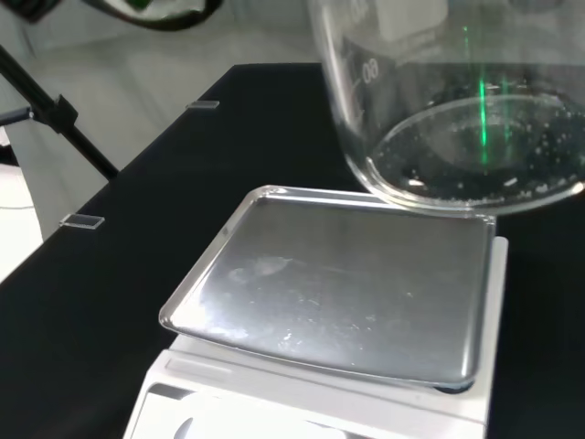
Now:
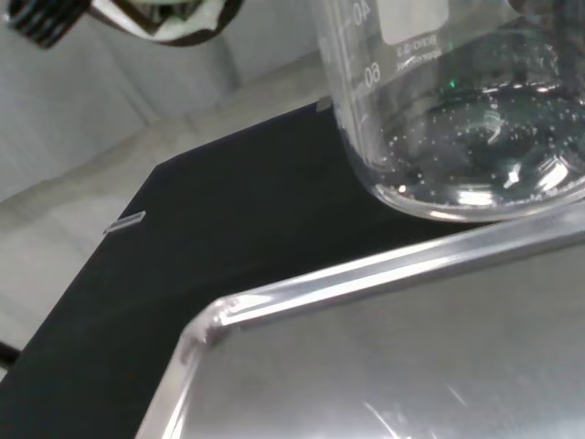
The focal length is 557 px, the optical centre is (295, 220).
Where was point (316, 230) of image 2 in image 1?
[329, 162]
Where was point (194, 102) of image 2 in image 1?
[276, 18]
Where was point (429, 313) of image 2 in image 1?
[368, 230]
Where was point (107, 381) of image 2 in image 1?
[179, 206]
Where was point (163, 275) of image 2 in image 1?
[223, 155]
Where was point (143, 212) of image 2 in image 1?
[218, 102]
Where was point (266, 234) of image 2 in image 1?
[297, 153]
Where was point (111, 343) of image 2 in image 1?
[184, 185]
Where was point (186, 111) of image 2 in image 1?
[268, 23]
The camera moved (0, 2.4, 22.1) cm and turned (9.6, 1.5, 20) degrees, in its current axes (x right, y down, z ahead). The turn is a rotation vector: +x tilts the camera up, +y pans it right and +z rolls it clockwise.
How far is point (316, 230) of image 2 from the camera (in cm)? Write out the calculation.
Match in image 1: (329, 162)
Lens distortion: small
Without the rotation = (329, 162) rotated by (-9.6, -1.5, -20) degrees = (309, 248)
Parallax in y = 248 - 230 = 18 px
Pixels from centre = 248 - 220 = 28 px
Depth = (focal length * move down - pixels from centre * move ahead) / parallax = (557 * 2.4 - 28 * 22.1) / 18 = (1336.8 - 618.8) / 18 = 718 / 18 = 39.9 cm
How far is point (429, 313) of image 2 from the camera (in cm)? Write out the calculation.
Match in image 1: (368, 230)
Lens distortion: small
Without the rotation = (368, 230) rotated by (-9.6, -1.5, -20) degrees = (370, 299)
Parallax in x = 370 - 429 = -59 px
Pixels from centre = 370 - 295 = 75 px
Depth = (focal length * move right - pixels from centre * move ahead) / parallax = (557 * 0 - 75 * 22.1) / (-59) = (0 - 1657.5) / (-59) = -1657.5 / (-59) = 28.1 cm
